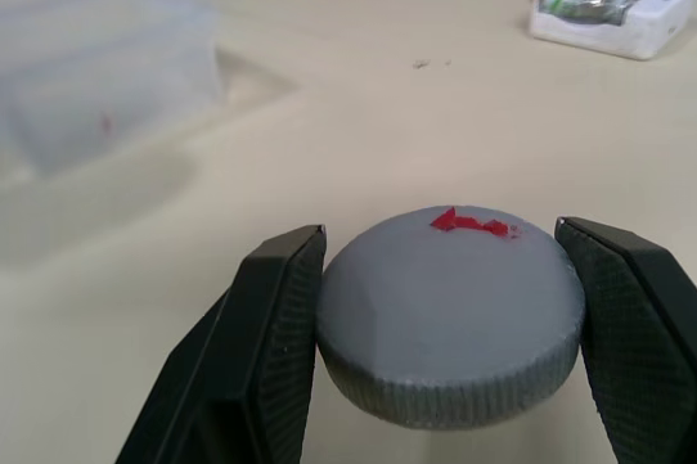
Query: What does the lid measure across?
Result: 4.3 cm
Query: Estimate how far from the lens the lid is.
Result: 8.1 cm
